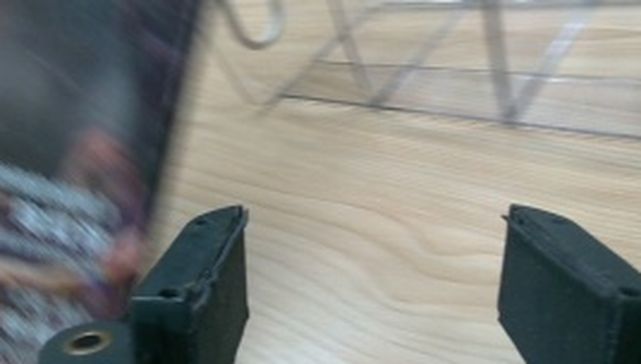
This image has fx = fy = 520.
What's the depth to point (77, 118)?
1. 15.0 centimetres
2. 32.4 centimetres
3. 6.9 centimetres
4. 3.2 centimetres
1
Need to know the nearer one: point (96, 101) or point (261, 137).
1. point (261, 137)
2. point (96, 101)
2
How far is point (403, 8) beyond point (37, 89) as seen from the camera?
1. 22.6 centimetres
2. 40.3 centimetres
1
Let me know the depth of point (563, 44).
1. 52.5 centimetres
2. 27.6 centimetres
3. 99.8 centimetres
4. 189.8 centimetres
2
So how far away from us is point (367, 8) in this picture?
1. 39.7 centimetres
2. 18.3 centimetres
1
